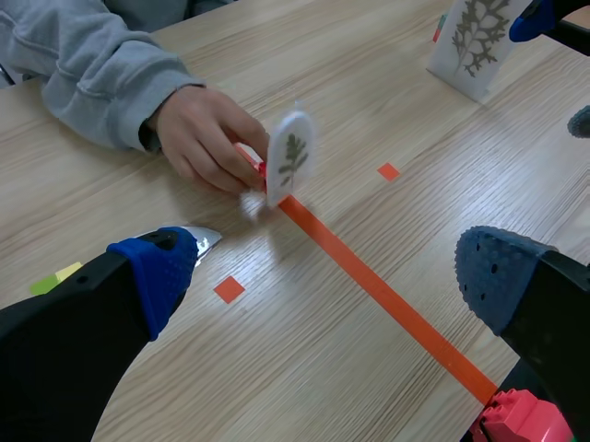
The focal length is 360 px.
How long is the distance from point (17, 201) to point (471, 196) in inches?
18.51

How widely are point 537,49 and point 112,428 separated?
722mm

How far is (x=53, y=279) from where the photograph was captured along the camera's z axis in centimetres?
31.7

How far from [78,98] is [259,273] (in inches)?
9.84

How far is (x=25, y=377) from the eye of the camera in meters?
0.061

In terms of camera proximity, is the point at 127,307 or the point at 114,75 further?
the point at 114,75

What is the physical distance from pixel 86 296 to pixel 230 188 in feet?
0.871

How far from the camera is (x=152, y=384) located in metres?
0.277

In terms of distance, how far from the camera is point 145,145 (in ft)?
1.217

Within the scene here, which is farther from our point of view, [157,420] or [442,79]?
[442,79]

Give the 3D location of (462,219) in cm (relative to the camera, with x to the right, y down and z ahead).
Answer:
(17.1, -1.0, 37.6)

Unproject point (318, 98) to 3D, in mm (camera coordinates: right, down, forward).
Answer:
(26, -168, 464)

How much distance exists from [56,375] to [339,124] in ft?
1.361

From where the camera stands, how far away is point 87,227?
0.345 meters

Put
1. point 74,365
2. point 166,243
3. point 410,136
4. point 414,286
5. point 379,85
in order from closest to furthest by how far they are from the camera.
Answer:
point 74,365, point 166,243, point 414,286, point 410,136, point 379,85

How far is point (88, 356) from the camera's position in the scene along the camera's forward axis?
0.248 ft

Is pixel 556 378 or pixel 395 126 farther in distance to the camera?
pixel 395 126

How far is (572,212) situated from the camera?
0.389m

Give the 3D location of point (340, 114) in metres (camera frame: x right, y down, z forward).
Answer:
(0.053, -0.142, 0.450)

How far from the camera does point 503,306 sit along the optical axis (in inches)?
3.68

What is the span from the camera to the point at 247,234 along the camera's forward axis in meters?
0.351

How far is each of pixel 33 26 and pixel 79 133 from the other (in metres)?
0.116

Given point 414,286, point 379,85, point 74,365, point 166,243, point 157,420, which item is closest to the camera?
point 74,365
